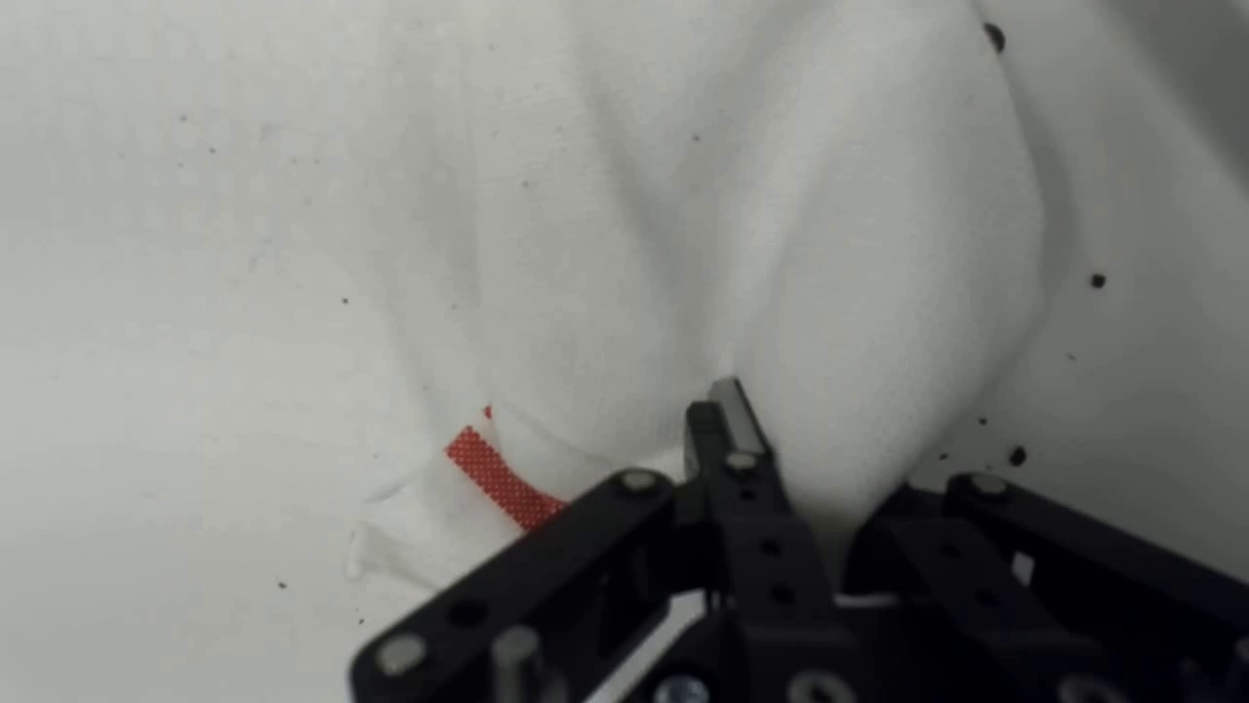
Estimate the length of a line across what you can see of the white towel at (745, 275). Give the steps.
Actual size ≈ 12.7 cm
Edges: (476, 275), (1038, 275)
Size in the image = 1038 - 476 = 562 px
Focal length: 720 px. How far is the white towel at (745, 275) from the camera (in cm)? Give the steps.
Depth = focal length × actual size / size in the image = 720 × 12.7 / 562 = 16.3 cm
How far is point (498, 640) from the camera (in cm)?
8.5
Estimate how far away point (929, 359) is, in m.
0.126
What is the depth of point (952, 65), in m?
0.131
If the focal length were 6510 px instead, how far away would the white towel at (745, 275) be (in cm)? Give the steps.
Depth = focal length × actual size / size in the image = 6510 × 12.7 / 562 = 147.1 cm
